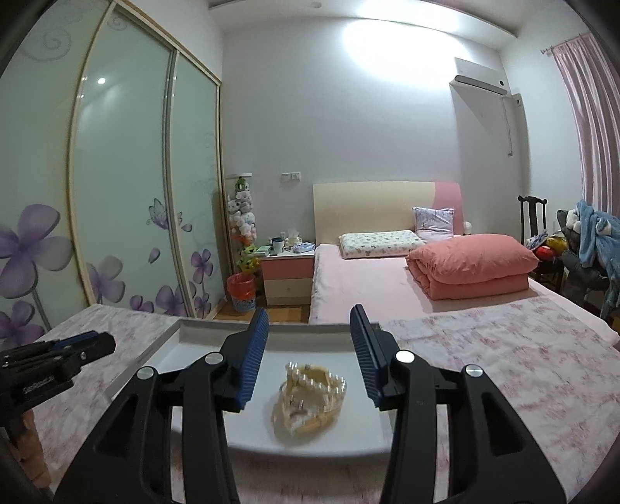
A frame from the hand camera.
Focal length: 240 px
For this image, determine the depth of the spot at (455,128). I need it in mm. Roughly 1930 mm from the viewpoint.
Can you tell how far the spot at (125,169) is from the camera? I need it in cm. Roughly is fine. I'd estimate 96 cm.
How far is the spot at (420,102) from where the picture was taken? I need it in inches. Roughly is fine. Looks like 75 in.
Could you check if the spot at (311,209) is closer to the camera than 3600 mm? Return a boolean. True
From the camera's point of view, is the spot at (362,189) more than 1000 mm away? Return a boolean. True
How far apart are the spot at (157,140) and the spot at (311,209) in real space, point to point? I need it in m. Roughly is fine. Somewhere around 1.47 m.
